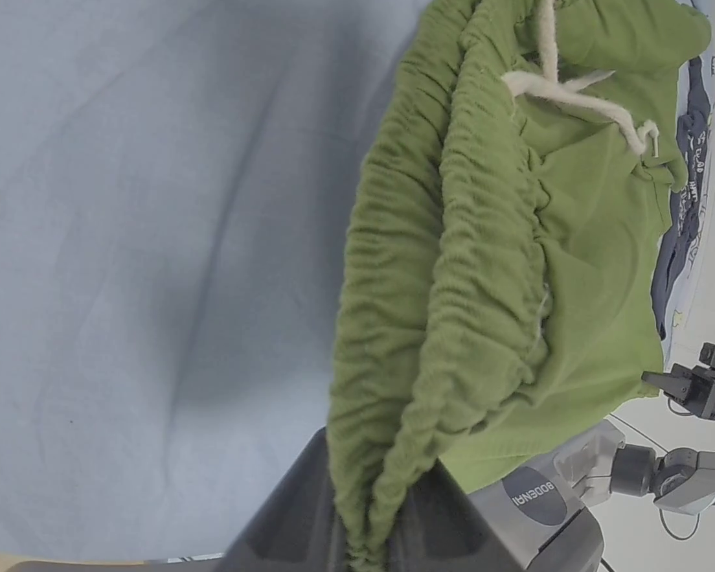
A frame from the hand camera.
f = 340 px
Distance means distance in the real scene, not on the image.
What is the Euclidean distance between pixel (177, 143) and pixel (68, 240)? I'd say 4 centimetres.
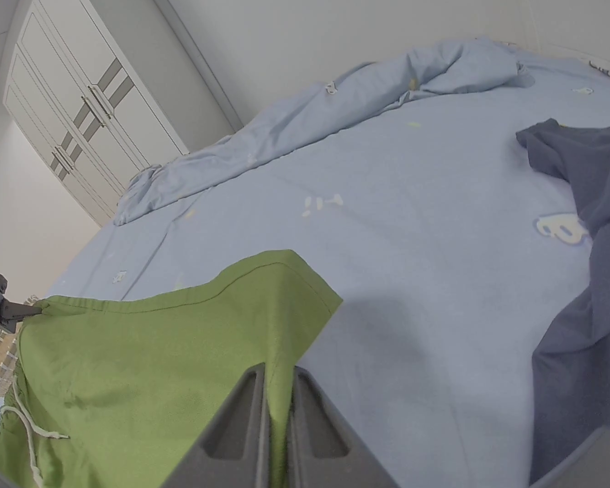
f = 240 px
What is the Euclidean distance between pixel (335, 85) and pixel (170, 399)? I'd say 60 centimetres.
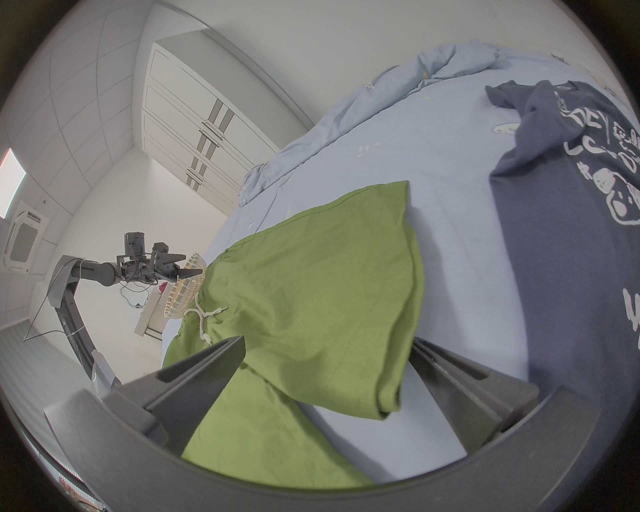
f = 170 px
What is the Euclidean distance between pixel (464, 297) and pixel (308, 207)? I'd say 26 centimetres.
